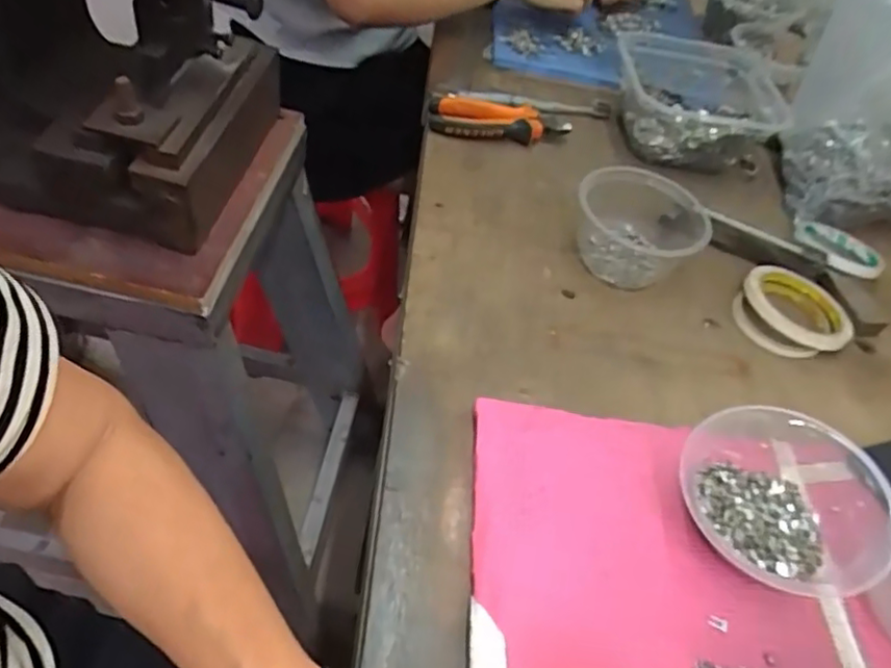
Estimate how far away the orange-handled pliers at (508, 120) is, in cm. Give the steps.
Edges: (427, 107), (571, 130)
Real span parallel to the image plane ≈ 15.5 cm
Span in the image = √((571 - 427)² + (130 - 107)²) = 146 px
Focal length ≈ 670 px
Depth = focal length × real span / span in the image = 670 × 15.5 / 146 = 71.1 cm
